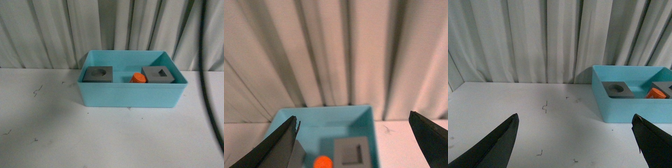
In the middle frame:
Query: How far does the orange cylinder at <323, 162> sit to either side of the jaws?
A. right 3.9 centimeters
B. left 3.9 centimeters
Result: B.
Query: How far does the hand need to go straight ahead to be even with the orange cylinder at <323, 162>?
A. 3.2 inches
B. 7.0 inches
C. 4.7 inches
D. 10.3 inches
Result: C.
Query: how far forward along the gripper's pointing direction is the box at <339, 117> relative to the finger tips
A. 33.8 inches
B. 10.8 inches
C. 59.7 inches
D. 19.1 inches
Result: B.
